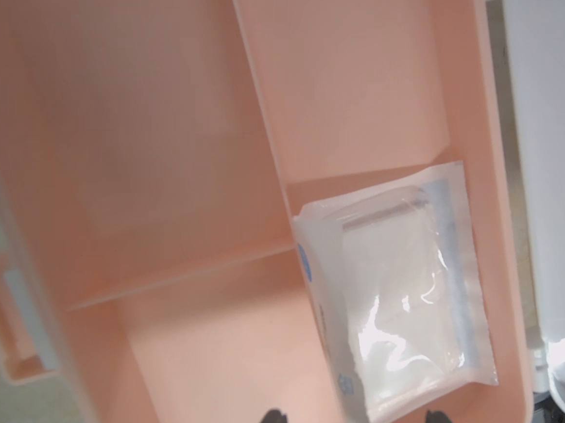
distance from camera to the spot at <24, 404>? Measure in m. Roughly 0.248 m.
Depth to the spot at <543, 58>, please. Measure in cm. It's 11.0 cm away.
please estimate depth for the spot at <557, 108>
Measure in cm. 11.1 cm or so.
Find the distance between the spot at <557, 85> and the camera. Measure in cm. Approximately 11.1 cm.
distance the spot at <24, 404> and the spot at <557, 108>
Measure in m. About 0.347 m, straight-line.
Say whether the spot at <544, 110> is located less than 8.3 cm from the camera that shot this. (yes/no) no
